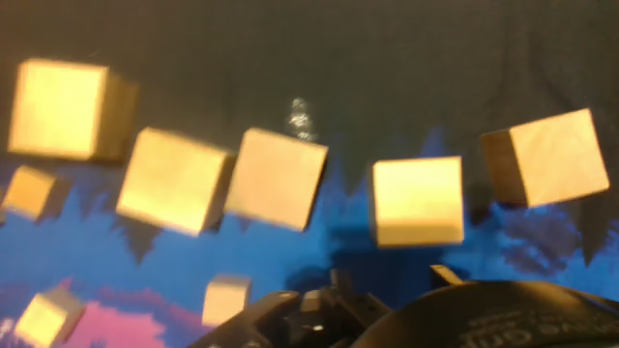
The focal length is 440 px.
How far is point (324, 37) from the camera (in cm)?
36.8
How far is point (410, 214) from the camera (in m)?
0.31
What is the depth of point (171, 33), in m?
0.37
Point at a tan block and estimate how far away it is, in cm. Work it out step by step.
Location: (418, 184)
Opposite edges: (372, 204), (461, 199)
Size in pixels = √((461 - 372)² + (204 - 199)²) = 89 px
Actual size ≈ 6.3 cm
Distance = focal length × actual size / size in pixels = 440 × 6.3 / 89 = 31.1 cm
